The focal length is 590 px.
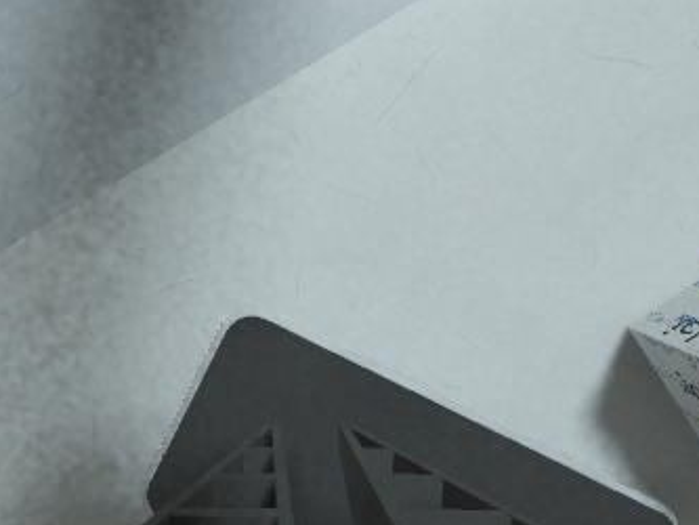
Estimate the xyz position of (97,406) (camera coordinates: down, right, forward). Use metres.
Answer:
(0.044, -0.076, 0.169)

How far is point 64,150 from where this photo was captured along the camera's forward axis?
0.518 ft

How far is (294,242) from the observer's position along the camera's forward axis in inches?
6.67

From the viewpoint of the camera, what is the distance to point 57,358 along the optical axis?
0.542 feet

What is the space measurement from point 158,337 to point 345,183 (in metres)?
0.070

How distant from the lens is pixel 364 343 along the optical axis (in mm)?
176

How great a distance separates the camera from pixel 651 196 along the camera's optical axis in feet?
0.593

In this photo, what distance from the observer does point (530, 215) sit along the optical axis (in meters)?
0.177

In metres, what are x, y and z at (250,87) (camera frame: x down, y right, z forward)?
(-0.048, -0.028, 0.162)

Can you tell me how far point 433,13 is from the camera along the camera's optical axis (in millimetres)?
166

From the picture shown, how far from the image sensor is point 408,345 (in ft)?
0.585

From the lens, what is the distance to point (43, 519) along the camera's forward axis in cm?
17.2

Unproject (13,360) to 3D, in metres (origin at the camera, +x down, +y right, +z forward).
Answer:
(0.029, -0.100, 0.163)
